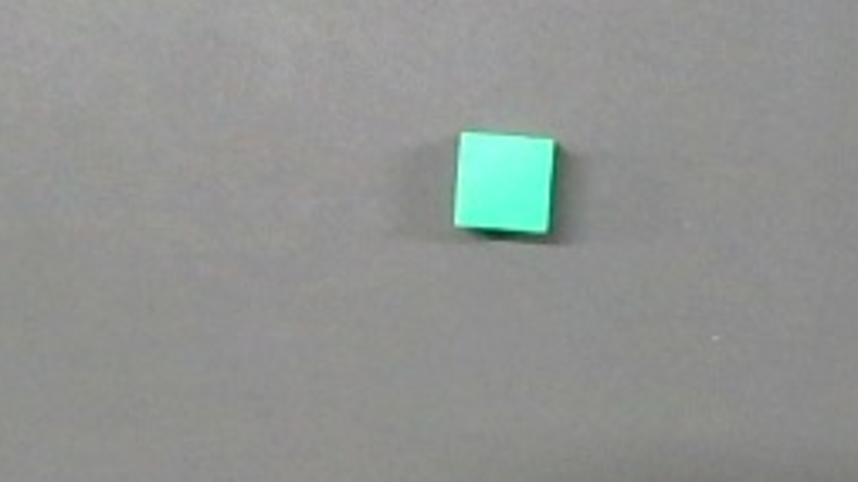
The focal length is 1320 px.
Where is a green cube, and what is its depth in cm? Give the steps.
Location: (503, 188)
Endpoints: (503, 234), (510, 132)
Apparent span = √((510 - 503)² + (234 - 132)²) = 102 px
Physical span ≈ 3.8 cm
Depth = focal length · physical span / apparent span = 1320 · 3.8 / 102 = 49.2 cm
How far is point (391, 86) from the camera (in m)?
0.523
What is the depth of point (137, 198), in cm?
53.3
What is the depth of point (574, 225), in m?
0.530
